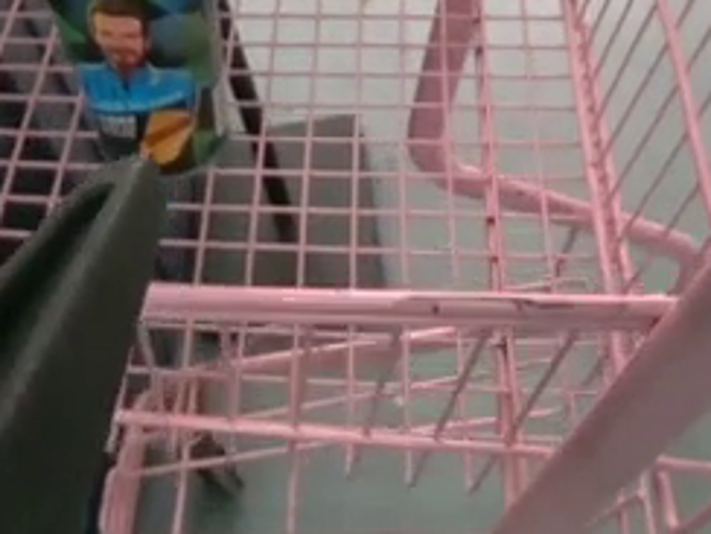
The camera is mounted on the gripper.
Work out how far pixel (129, 21) is from the camera's viewpoint.
35.6 cm
Please tell me the depth of pixel (176, 129) as seen from the camera.
40.0 cm
closer one? pixel (27, 345) / pixel (126, 188)
pixel (27, 345)
Tell me how far into the scene pixel (549, 497) sits, measured from the camera.
28.9 cm
Distance of pixel (30, 465) from camera < 3.6 cm? (yes/no)
no
Determine whether pixel (7, 401) is located at a distance greater than 6 cm from the camera. (yes/no)
yes
If you measured straight from pixel (129, 21) to pixel (30, 465) with a ruler, what would you get?
29.3 cm
